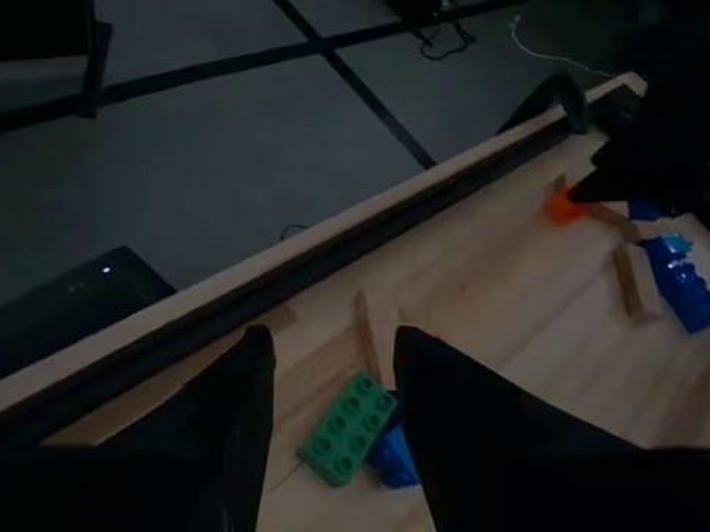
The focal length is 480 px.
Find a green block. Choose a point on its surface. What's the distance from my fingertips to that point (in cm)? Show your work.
Where the fingertips would meet: at (340, 354), depth ≈ 11.0 cm
Green block: at (333, 451), depth ≈ 27.7 cm
Forward = object depth - fingertip depth = 27.7 - 11.0 = 16.7 cm
Right of the fingertips ≈ 1.2 cm
Down from the fingertips ≈ 8.6 cm
Straight-line distance = √(forward² + right² + down²) = √(16.7² + 1.2² + 8.6²) = 18.8 cm
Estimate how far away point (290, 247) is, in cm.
35.2
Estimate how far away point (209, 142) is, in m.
1.501
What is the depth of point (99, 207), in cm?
128.2
